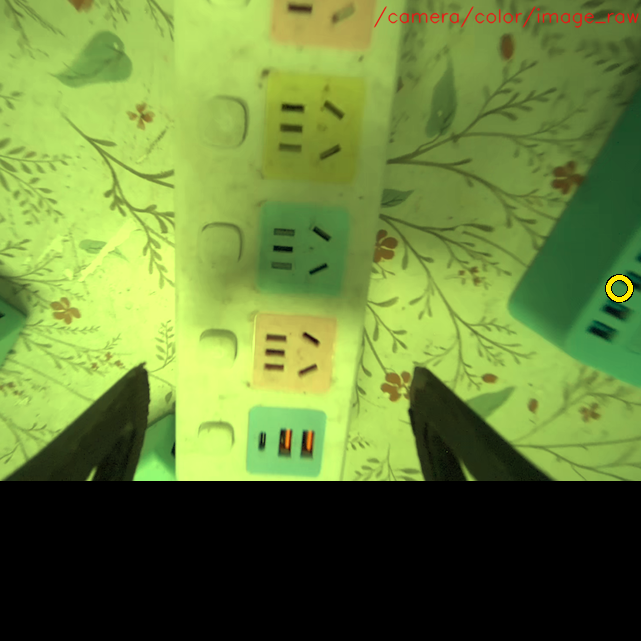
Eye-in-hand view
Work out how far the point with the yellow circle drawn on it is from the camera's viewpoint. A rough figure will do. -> Estimated at 0.11 meters.
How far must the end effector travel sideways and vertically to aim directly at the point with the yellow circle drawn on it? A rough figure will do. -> Shift 0.14 meters to the right and 0.01 meters up.
